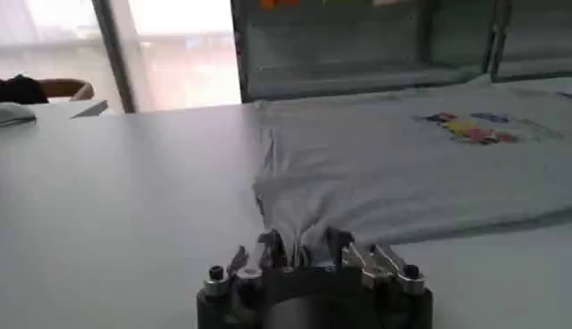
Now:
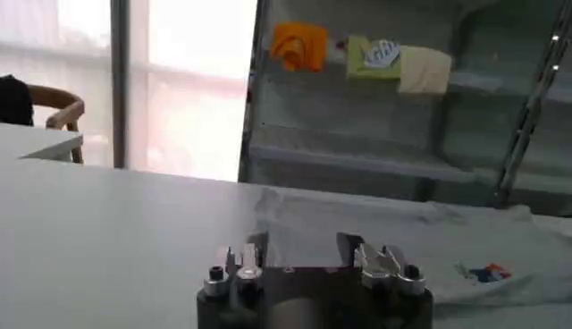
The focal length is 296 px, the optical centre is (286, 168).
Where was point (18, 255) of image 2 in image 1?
[104, 156]
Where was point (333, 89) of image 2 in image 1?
[316, 20]
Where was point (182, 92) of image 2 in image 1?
[176, 55]
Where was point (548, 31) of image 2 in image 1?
out of view
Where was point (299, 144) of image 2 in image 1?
[293, 78]
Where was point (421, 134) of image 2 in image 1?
[409, 47]
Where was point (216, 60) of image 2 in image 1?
[200, 16]
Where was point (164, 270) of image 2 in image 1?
[200, 150]
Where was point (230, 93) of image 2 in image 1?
[220, 46]
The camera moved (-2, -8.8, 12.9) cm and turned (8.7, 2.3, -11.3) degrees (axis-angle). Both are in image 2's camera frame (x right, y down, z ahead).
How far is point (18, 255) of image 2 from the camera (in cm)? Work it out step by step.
Match in image 1: (104, 156)
Lens distortion: small
With the camera's turn undone = (104, 156) rotated by (-8.7, -2.3, 11.3) degrees = (90, 164)
Parallax in y = 164 - 255 = -91 px
Pixels from centre = 164 - 168 = -4 px
Depth = (focal length × move down - pixels from centre × move ahead) / parallax = (296 × (-8.8) - (-4) × 12.9) / (-91) = (-2604.8 - (-51.6)) / (-91) = -2553.2 / (-91) = 28.1 cm
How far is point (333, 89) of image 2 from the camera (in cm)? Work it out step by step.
Match in image 1: (316, 20)
Lens distortion: small
With the camera's turn undone = (316, 20) rotated by (-8.7, -2.3, 11.3) degrees = (325, 80)
Parallax in y = 80 - 89 = -9 px, too small to triangulate
Depth by eye ≈ 138.9 cm
